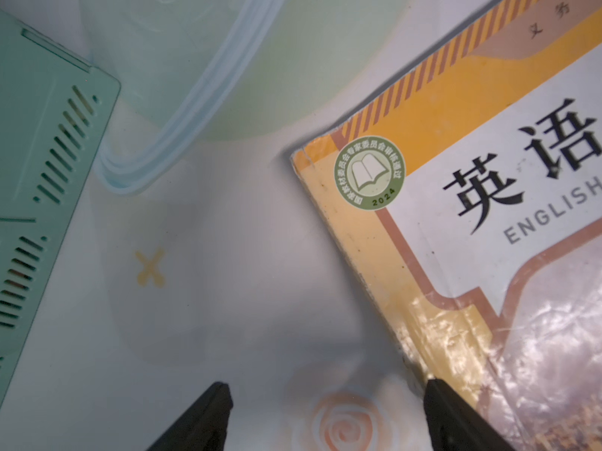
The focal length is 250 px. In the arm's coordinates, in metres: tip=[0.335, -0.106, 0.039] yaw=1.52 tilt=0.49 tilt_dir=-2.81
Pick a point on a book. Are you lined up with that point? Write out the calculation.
Book: pixel (502, 186)
Where the gripper would land: (340, 345)
Offset right in the image ≈ 0.066 m
Offset up in the image ≈ 0.068 m
Image right, in the arm's axes = (cos(yaw), sin(yaw)) = (cos(1.52), sin(1.52)) = (0.051, 0.999)
Image up, in the arm's axes = (-sin(yaw), cos(yaw)) = (-0.999, 0.051)
Move = offset right × image right + offset up × image up = 0.066 × (0.051, 0.999) + 0.068 × (-0.999, 0.051) = (-0.065, 0.069) m
Target = tip + move = (0.335, -0.106) + (-0.065, 0.069) = (0.270, -0.037) m
Length of the move = √((-0.065)² + 0.069²) = 0.095 m
Lined up (within 0.02 m)? 0.095 ≥ 0.02, so no
